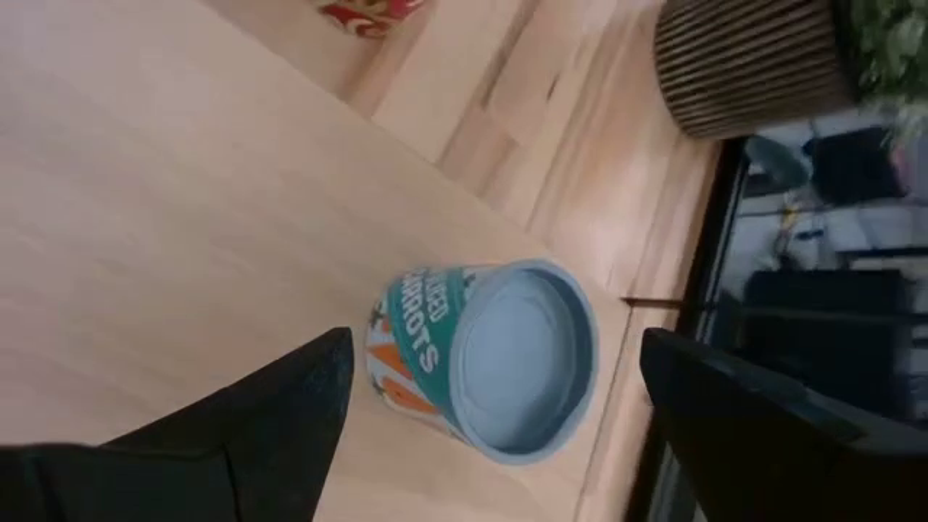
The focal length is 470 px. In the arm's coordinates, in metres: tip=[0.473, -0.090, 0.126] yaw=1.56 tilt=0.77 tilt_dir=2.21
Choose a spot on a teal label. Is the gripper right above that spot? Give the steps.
Teal label: at (424, 337)
Where the gripper would land: (354, 327)
Offset right in the image ≈ 0.005 m
Offset up in the image ≈ -0.001 m
Image right, in the arm's axes = (cos(yaw), sin(yaw)) = (cos(1.56), sin(1.56)) = (0.011, 1.000)
Image up, in the arm's axes = (-sin(yaw), cos(yaw)) = (-1.000, 0.011)
Move = offset right × image right + offset up × image up = 0.005 × (0.011, 1.000) + (-0.001) × (-1.000, 0.011) = (0.001, 0.005) m
New position = tip + move = (0.473, -0.090) + (0.001, 0.005) = (0.474, -0.085) m
Distance to move = √(0.001² + 0.005²) = 0.005 m
Lined up (within 0.02 m)? 0.005 < 0.02, so yes
